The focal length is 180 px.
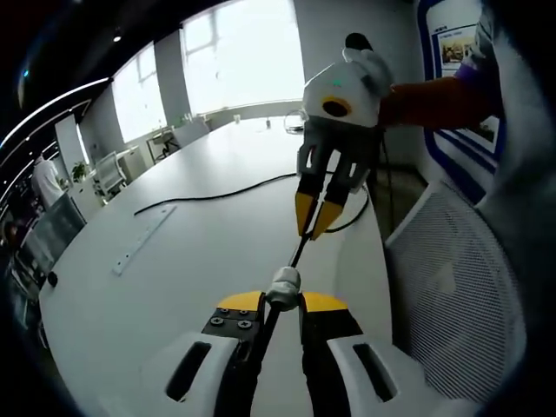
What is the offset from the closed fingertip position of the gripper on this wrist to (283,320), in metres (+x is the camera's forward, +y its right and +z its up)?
(0.121, 0.000, -0.103)

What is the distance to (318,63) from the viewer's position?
5.439 feet

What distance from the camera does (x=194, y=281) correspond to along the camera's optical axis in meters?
0.301

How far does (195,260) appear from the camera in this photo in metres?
0.345

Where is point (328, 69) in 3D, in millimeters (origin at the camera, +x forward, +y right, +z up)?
(126, 43, 128)

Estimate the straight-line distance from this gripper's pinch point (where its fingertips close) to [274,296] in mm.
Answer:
10

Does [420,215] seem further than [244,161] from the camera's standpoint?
No

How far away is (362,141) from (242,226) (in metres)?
0.323

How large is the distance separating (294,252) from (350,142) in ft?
0.751

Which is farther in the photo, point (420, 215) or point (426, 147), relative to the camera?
point (426, 147)

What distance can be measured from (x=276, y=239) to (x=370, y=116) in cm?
29.2

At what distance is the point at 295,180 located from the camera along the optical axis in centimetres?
56.9

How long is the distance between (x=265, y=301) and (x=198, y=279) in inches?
9.95

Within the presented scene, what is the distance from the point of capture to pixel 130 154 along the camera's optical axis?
2.496m

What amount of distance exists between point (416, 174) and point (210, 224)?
2751mm

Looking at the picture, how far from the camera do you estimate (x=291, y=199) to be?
0.485m

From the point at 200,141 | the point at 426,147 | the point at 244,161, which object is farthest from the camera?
the point at 426,147

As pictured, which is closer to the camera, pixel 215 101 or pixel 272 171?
pixel 272 171

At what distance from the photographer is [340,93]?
0.408 ft

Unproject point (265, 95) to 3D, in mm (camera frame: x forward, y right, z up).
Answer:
(2148, -212, 1552)

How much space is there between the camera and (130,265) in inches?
13.06

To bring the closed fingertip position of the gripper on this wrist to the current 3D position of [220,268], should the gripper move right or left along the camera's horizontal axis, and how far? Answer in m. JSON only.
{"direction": "left", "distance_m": 0.119}

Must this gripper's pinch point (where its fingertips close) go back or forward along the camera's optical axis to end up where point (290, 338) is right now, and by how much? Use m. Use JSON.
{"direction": "forward", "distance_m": 0.096}

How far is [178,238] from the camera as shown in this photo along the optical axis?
1.324 feet

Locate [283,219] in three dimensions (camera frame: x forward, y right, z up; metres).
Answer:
(0.424, 0.006, -0.021)

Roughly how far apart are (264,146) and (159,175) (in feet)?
1.908

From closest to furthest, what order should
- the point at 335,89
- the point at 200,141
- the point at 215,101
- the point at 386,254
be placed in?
the point at 335,89 < the point at 386,254 < the point at 200,141 < the point at 215,101
